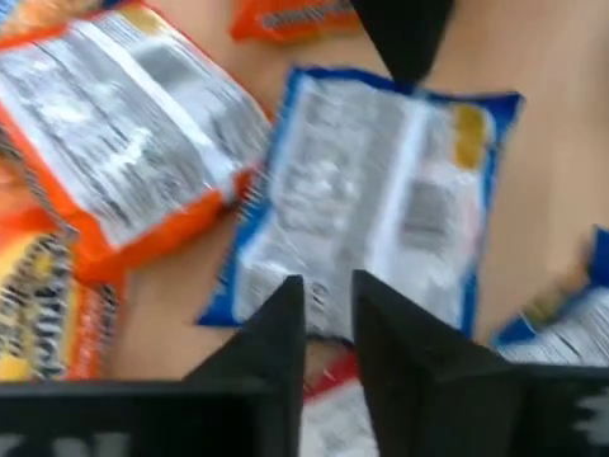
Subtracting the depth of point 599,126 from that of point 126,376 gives -1.5in.
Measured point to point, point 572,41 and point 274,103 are 6.7in apart.
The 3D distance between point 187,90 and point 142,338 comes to 4.7in.
